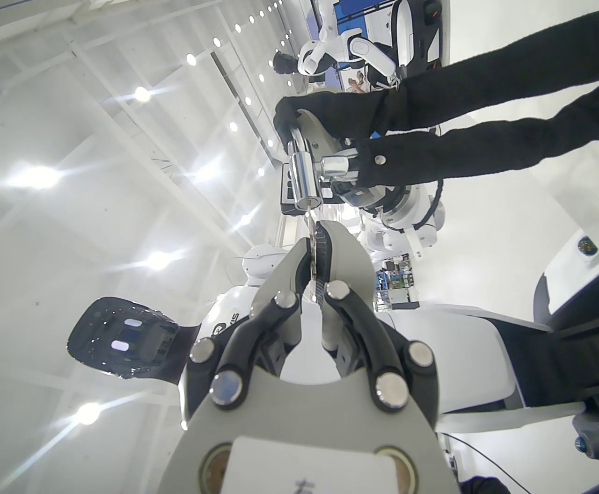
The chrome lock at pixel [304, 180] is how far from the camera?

12.6 cm

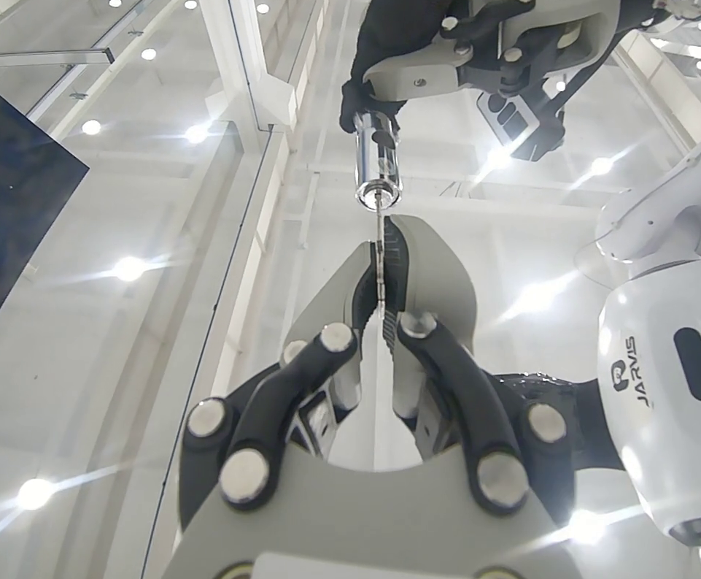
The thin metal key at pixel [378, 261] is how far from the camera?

11.3 cm

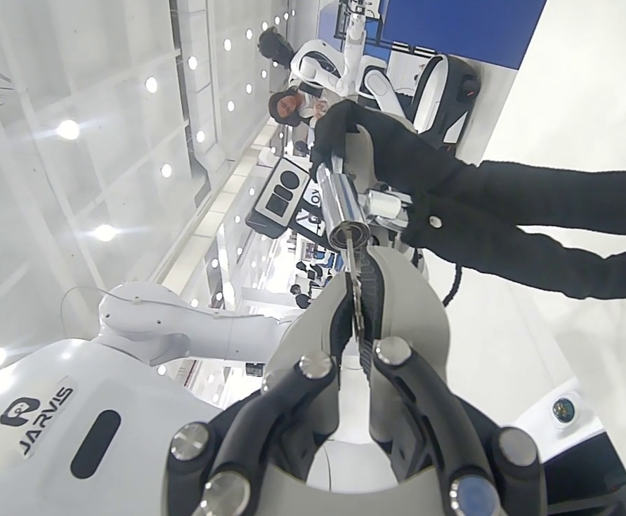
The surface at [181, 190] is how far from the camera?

526.5 cm

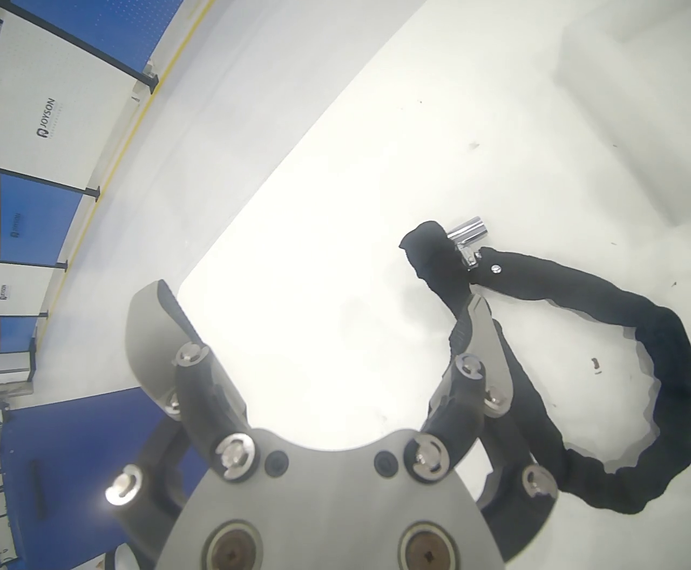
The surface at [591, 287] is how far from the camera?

17.6 cm

